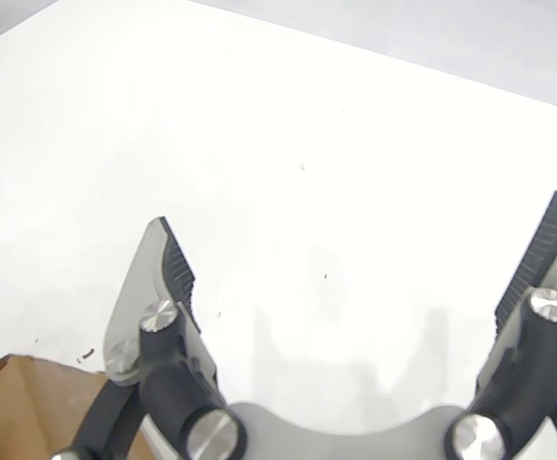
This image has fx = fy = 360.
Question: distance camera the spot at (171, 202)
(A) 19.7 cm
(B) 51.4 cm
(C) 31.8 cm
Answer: (C)

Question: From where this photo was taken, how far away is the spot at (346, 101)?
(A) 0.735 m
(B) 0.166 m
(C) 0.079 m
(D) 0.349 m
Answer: (D)

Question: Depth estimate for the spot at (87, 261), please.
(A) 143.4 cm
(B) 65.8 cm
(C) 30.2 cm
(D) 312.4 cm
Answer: (C)

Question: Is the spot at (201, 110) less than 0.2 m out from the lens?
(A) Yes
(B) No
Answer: (B)

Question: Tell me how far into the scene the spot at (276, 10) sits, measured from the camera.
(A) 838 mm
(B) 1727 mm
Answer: (B)

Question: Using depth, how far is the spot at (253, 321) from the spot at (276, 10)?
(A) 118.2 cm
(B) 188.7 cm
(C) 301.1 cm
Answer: (B)

